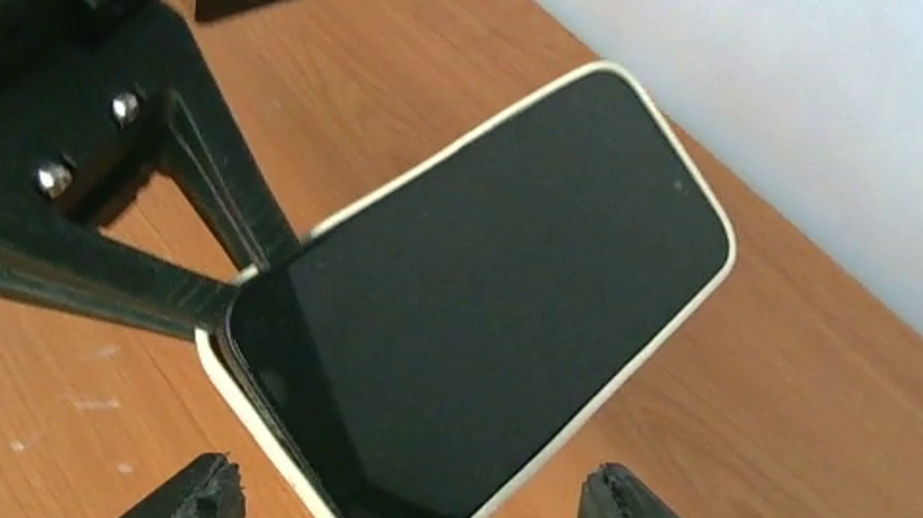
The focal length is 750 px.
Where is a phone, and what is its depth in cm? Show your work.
Pixel: (411, 363)
Endpoints: (389, 185), (575, 431)
Apparent size = √((575 − 389)² + (431 − 185)²) = 308 px
Actual size ≈ 7.4 cm
Distance from the camera = focal length × actual size / apparent size = 750 × 7.4 / 308 = 18.0 cm
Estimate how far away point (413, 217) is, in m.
0.183
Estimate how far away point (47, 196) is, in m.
0.150
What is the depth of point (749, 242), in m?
0.510
